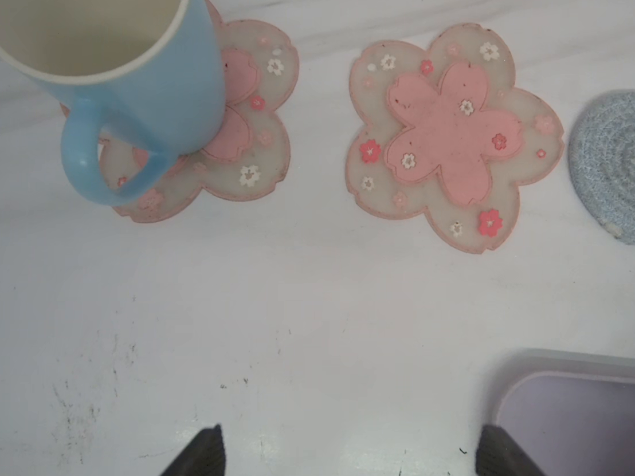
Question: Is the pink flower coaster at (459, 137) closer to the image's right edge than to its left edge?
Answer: yes

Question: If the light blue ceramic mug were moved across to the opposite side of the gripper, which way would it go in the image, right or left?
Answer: right

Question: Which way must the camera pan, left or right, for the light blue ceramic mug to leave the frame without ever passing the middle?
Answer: right

